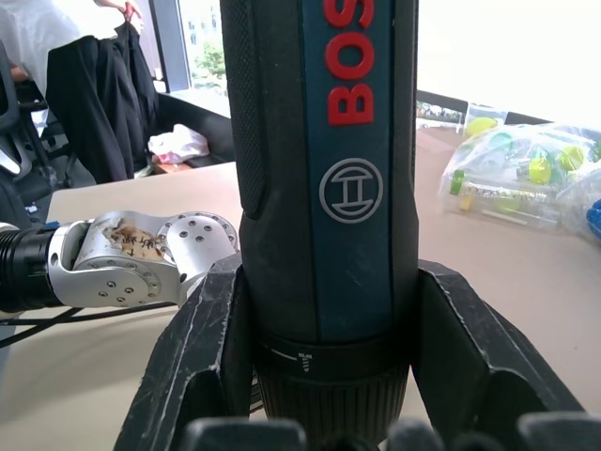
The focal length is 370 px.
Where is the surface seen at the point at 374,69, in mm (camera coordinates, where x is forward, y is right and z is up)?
(60, 12, 25)

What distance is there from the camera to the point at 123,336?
0.325m

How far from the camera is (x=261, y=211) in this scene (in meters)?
0.068

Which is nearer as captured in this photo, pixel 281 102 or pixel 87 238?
pixel 281 102

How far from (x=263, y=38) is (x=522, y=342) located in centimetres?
6.5

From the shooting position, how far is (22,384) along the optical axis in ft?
0.928

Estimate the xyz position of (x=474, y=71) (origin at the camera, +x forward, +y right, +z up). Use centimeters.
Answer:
(83.8, 39.8, 34.6)

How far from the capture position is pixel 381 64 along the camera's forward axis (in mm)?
61

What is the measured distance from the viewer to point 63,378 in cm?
28.8

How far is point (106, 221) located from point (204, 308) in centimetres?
24.7

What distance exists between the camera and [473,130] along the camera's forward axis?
688 mm

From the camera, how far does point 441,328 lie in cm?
6.9

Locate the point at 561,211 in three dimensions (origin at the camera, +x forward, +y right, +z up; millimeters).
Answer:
(454, 323, 14)

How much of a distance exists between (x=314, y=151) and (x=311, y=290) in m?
0.026

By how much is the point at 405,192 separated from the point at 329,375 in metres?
0.040

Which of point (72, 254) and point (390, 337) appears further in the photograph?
point (72, 254)

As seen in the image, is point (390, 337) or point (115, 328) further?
point (115, 328)

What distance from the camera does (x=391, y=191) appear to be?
67 mm

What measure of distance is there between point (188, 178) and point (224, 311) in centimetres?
58.4

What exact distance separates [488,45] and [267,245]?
3.083 ft

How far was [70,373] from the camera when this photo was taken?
0.292 m
